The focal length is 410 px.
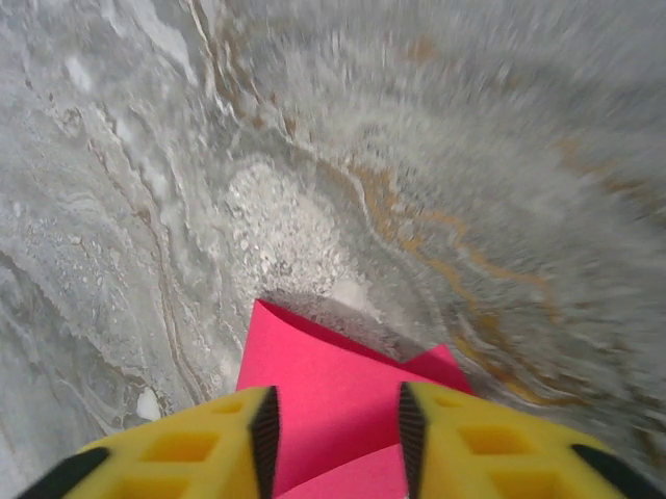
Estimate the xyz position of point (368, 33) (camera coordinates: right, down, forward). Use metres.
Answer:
(0.010, -0.064, 0.120)

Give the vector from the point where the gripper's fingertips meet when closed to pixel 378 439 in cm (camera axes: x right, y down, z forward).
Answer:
(1.1, 1.9, 2.2)

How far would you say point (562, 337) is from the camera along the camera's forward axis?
0.10m

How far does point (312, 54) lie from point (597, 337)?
11.4 centimetres

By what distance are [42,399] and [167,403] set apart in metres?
0.14

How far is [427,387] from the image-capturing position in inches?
3.40

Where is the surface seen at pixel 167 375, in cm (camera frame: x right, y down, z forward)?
(-7.6, 5.7, 18.3)

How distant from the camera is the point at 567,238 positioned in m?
0.09

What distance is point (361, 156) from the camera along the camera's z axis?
0.403 feet

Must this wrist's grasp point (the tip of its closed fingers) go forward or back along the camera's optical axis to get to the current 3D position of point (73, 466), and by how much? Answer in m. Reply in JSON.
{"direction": "back", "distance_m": 0.034}

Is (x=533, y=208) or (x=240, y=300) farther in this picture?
(x=240, y=300)

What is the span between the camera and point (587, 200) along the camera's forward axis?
91mm

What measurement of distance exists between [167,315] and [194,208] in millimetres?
51

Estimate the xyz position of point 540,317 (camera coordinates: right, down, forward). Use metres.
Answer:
(0.050, 0.016, 0.097)

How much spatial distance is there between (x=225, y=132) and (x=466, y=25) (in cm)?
9.3

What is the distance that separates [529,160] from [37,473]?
13.57 inches

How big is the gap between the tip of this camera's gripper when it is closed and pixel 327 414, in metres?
0.03

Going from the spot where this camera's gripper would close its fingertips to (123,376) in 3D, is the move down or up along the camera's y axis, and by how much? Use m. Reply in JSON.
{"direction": "down", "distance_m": 0.029}

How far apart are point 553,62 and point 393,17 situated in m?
0.05

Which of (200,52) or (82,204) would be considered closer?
(200,52)

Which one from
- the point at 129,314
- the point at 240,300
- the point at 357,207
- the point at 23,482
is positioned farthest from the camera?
the point at 23,482

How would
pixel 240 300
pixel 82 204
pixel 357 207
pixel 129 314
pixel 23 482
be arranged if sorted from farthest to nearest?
pixel 23 482 → pixel 82 204 → pixel 129 314 → pixel 240 300 → pixel 357 207

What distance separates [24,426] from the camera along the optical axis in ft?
0.91

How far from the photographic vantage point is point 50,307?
0.812ft

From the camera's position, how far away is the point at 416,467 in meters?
0.09

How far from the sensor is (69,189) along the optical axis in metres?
0.23

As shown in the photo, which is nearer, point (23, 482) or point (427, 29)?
point (427, 29)
